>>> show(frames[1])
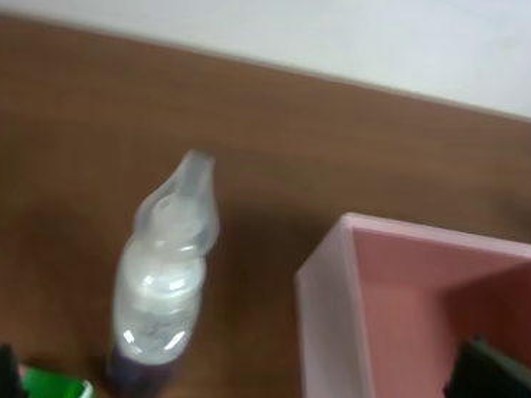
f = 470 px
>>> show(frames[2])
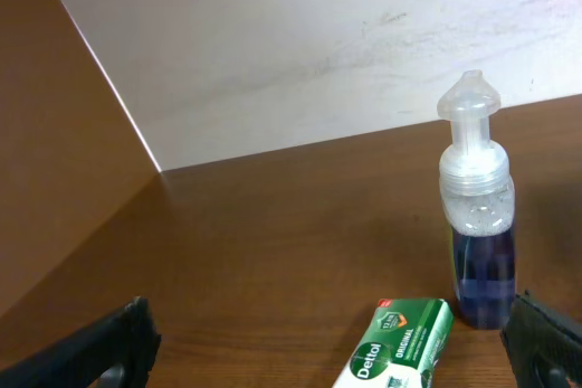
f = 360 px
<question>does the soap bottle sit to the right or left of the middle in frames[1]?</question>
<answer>Left.</answer>
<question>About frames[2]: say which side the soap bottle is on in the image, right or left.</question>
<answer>Right.</answer>
